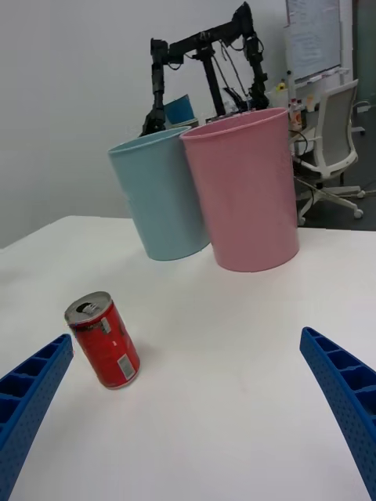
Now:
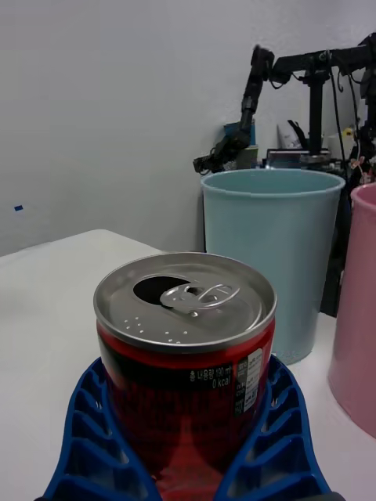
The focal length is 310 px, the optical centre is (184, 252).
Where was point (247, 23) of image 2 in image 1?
[159, 7]
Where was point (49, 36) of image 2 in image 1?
out of view
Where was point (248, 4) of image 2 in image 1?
out of view
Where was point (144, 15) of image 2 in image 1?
[61, 23]
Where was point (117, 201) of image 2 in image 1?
[80, 196]
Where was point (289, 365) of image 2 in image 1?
[192, 255]
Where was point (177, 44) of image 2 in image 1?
[98, 43]
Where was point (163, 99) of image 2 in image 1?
[98, 96]
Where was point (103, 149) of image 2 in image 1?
[56, 153]
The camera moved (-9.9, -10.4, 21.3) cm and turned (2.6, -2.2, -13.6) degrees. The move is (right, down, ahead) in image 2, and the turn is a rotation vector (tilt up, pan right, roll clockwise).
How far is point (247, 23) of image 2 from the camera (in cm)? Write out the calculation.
Same point in image 1: (159, 7)
Lens distortion: too large to triangulate
Depth by eye ≈ 188.1 cm
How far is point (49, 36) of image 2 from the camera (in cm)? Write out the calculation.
Same point in image 1: out of view, so can't triangulate
Depth by eye ≈ 116.6 cm
